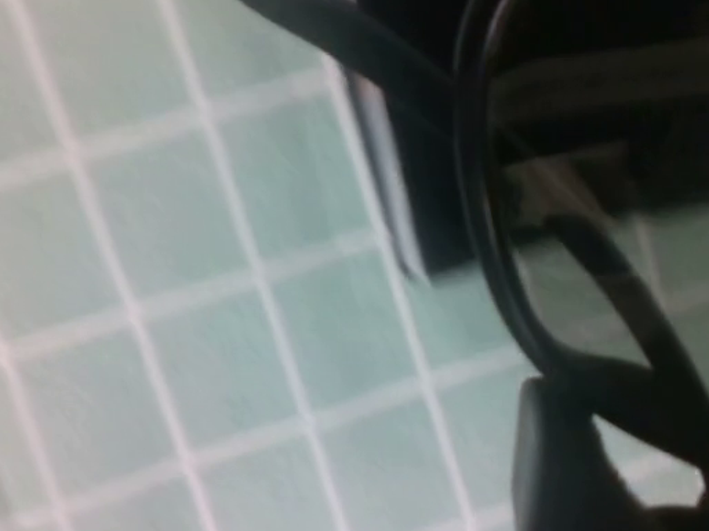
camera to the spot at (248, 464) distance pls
26.7 cm
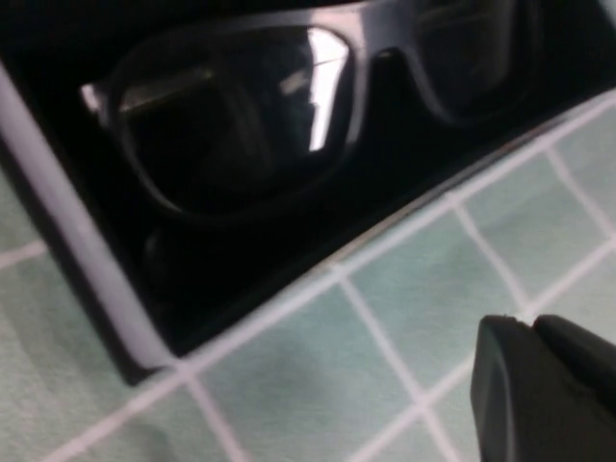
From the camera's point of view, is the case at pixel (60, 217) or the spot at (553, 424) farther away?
the case at pixel (60, 217)
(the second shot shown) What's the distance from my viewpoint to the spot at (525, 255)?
17.7 cm
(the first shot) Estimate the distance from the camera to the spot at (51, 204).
25.3 cm
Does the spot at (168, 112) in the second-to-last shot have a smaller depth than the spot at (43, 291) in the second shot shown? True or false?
false
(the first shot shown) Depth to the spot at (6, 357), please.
25.7 cm
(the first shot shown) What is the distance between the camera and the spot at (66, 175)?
25.3 cm
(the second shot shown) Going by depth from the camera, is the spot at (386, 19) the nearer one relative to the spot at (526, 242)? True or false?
true
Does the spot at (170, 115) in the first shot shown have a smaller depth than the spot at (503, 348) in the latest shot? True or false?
false
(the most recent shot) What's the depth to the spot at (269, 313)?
13.9 cm
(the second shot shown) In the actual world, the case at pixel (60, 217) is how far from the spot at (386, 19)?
8.4 cm
